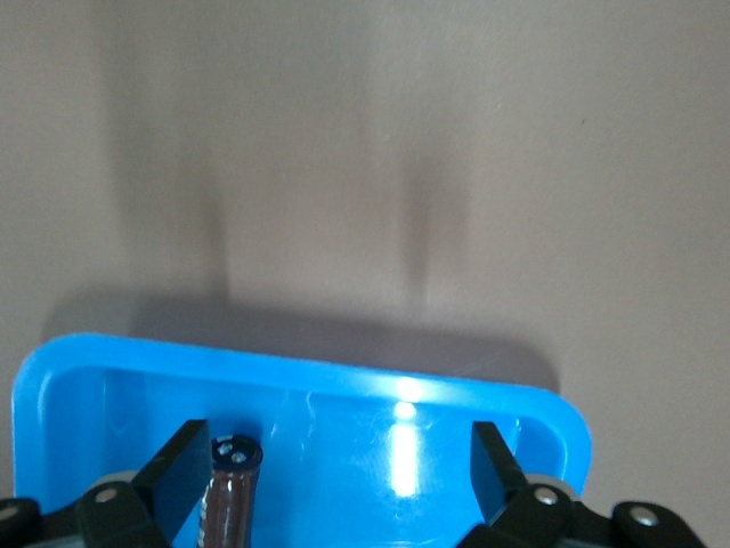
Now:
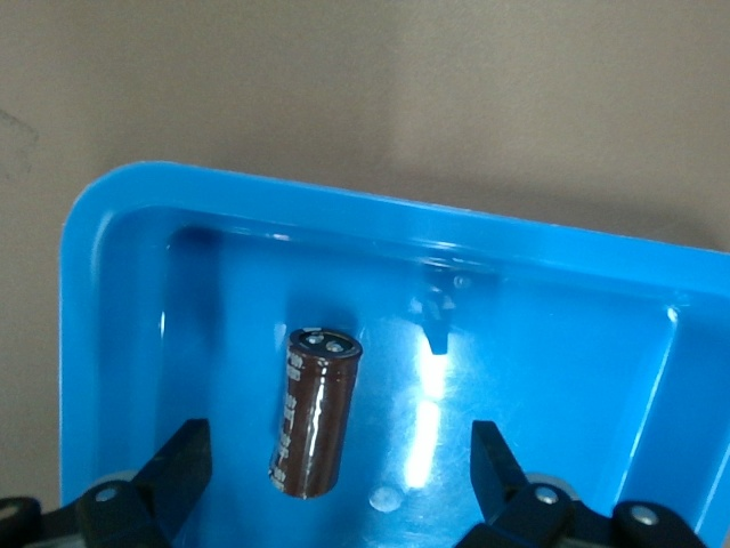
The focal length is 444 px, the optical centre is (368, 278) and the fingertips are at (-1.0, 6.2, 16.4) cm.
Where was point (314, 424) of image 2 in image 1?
[225, 520]
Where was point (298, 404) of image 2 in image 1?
[209, 506]
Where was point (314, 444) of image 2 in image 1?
[225, 537]
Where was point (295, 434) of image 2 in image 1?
[209, 529]
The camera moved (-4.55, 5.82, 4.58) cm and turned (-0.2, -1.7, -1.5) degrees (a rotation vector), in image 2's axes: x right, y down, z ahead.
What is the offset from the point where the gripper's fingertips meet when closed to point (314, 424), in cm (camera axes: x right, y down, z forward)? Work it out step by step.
Same point in image 1: (225, 520)
Lens distortion: small
Corrected for the turn = (225, 520) rotated by (0.2, 1.7, 1.5) degrees = (233, 512)
Parallax in y = 512 - 424 = 88 px
Pixels from centre = 512 - 278 = 234 px
Depth = (focal length × move down - pixels from centre × move ahead) / parallax = (444 × 5.82 - 234 × 4.58) / 88 = (2584.08 - 1071.72) / 88 = 1512.36 / 88 = 17.2 cm
Right of the camera = (x - centre x) × depth / focal length = (314 - 368) × 17.2 / 444 = -2.1 cm
Down from the camera = (y - centre y) × depth / focal length = (424 - 278) × 17.2 / 444 = 5.7 cm
From the fingertips = (right, down, depth) - fingertips = (-2.1, 5.7, 17.2) - (-1.0, 6.2, 16.4) = (-1.1, -0.5, 0.8) cm
Would closing now pinch that exact spot? maybe
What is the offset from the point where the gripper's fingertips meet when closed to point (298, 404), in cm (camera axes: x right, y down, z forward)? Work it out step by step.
Same point in image 1: (209, 506)
Lens distortion: small
Corrected for the turn = (209, 506) rotated by (0.2, 1.7, 1.5) degrees = (218, 498)
Parallax in y = 498 - 404 = 94 px
Pixels from centre = 498 - 278 = 220 px
Depth = (focal length × move down - pixels from centre × move ahead) / parallax = (444 × 5.82 - 220 × 4.58) / 94 = (2584.08 - 1007.6) / 94 = 1576.48 / 94 = 16.8 cm
Right of the camera = (x - centre x) × depth / focal length = (298 - 368) × 16.8 / 444 = -2.6 cm
Down from the camera = (y - centre y) × depth / focal length = (404 - 278) × 16.8 / 444 = 4.8 cm
From the fingertips = (right, down, depth) - fingertips = (-2.6, 4.8, 16.8) - (-1.0, 6.2, 16.4) = (-1.6, -1.4, 0.4) cm
Would closing now pinch that exact spot? maybe
